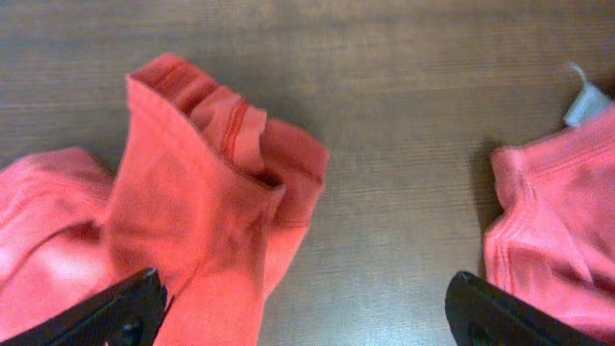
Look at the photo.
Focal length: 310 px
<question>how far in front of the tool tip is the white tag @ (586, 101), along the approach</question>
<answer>around 12.2 cm</answer>
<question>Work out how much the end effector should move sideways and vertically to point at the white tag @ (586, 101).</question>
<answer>17.4 cm right, then 3.1 cm up</answer>
